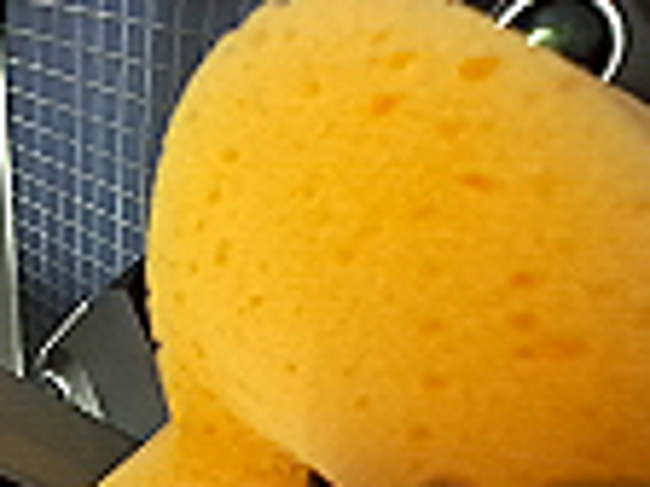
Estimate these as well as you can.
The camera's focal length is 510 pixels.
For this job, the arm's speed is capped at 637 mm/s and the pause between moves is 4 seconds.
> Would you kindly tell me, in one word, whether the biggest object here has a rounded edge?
Yes
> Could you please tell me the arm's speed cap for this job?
637 mm/s
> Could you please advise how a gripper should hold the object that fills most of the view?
Gently, with light, even pressure
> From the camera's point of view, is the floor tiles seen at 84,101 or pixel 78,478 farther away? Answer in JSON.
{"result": "floor tiles seen at 84,101"}
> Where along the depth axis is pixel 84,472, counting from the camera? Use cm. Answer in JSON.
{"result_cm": 22.4}
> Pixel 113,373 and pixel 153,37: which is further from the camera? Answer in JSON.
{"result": "pixel 153,37"}
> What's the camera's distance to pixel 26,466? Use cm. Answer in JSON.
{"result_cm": 21.2}
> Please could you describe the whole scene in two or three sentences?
A large yellow, sponge-like object with scattered orange spots fills most of the blurry close-up view. To its left is a blue surface with a grid of pale lines, with grey and dark shapes below it. A dark round item with a bright ring around it is partly visible at the top right.
